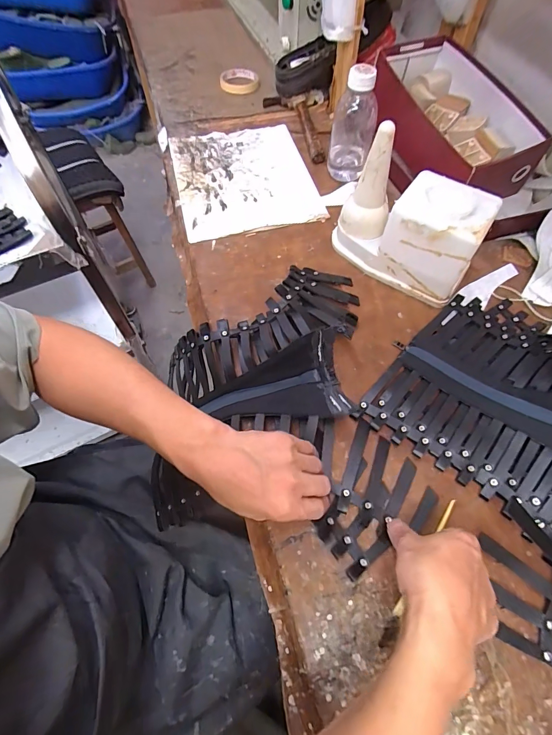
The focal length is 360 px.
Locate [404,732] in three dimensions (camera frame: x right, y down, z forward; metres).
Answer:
(0.073, 0.207, 0.205)

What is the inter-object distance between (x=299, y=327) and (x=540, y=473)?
29.8cm

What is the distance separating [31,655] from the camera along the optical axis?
0.249 meters

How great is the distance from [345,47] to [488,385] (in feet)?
2.028

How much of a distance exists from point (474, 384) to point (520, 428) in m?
0.066

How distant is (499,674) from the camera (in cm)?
31.1

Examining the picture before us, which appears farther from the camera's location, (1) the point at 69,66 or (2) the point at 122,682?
(1) the point at 69,66

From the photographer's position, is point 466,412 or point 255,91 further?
point 255,91

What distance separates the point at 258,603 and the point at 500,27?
1.002m

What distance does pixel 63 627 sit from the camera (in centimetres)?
27.0

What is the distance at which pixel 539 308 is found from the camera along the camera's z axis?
19.94 inches

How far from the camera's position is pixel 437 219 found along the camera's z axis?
43.6 centimetres

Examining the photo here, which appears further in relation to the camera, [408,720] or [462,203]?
[462,203]

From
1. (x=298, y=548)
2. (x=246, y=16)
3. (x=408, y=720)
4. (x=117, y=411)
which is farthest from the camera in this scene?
(x=246, y=16)

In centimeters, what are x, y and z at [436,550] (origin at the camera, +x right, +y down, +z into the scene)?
(12.2, 13.9, 27.6)

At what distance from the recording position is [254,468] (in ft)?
1.009

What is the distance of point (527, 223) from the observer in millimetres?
553

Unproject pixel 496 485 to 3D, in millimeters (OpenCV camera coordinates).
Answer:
(231, 124, 379)

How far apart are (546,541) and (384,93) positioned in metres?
0.649

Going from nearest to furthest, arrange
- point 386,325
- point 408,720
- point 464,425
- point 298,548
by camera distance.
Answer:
1. point 408,720
2. point 298,548
3. point 464,425
4. point 386,325

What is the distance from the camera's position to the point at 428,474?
393 millimetres

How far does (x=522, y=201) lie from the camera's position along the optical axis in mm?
601

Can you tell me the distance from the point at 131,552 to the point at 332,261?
0.475 metres
